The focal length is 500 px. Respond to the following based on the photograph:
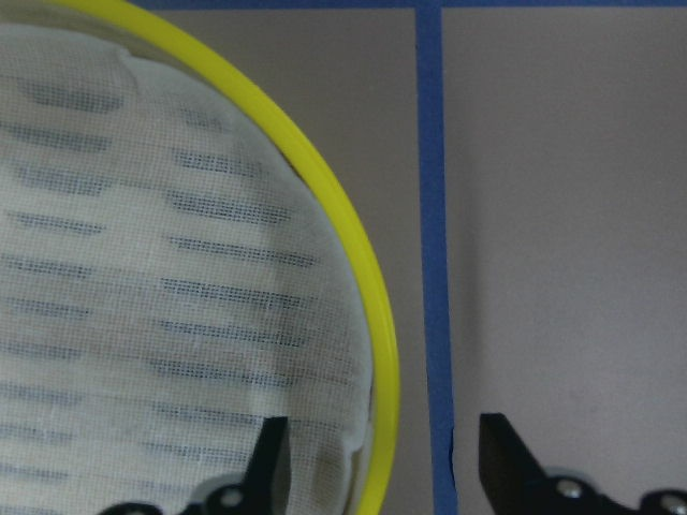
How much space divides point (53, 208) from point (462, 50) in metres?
0.156

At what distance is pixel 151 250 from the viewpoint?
16.6cm

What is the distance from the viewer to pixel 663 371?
202 millimetres

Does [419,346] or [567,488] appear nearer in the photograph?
[567,488]

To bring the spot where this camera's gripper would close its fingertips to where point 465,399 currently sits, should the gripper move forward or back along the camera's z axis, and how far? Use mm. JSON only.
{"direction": "forward", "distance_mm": 38}

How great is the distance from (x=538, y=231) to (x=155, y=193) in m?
0.143

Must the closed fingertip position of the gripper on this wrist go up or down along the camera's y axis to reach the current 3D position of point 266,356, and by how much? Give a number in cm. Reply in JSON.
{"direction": "up", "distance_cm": 2.5}

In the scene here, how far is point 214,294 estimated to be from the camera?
16.8 cm

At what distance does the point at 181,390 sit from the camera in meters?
0.169

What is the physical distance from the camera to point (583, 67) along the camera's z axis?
193mm

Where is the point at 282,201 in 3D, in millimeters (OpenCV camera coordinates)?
(-22, -17, 163)

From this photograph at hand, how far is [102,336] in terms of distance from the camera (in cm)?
16.7

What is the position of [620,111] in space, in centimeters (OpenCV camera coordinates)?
(10.7, -5.6, 19.5)

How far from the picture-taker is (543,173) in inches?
7.65

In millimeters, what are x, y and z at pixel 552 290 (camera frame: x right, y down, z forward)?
(80, 14, 197)

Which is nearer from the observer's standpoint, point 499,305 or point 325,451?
point 325,451

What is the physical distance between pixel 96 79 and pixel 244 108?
53mm

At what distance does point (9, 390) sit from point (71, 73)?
10.6cm

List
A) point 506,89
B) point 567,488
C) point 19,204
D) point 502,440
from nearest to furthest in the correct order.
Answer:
1. point 567,488
2. point 502,440
3. point 19,204
4. point 506,89

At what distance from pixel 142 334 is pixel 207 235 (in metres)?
0.040

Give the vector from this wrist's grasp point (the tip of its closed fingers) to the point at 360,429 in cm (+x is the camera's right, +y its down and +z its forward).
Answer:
(-0.7, -0.2, 0.5)

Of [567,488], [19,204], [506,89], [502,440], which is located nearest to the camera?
[567,488]

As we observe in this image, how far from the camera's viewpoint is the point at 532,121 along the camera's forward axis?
0.633 feet

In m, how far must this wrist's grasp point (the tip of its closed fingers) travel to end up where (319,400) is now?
0.025

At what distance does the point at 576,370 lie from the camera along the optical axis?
20.0cm

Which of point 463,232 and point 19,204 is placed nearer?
point 19,204
